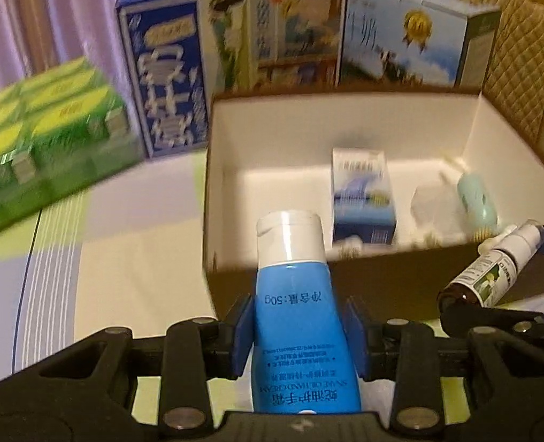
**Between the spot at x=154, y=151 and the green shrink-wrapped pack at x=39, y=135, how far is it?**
Estimated: 16 centimetres.

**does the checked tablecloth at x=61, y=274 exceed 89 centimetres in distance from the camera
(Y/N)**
N

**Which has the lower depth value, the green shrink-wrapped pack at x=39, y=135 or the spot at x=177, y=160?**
It's the green shrink-wrapped pack at x=39, y=135.

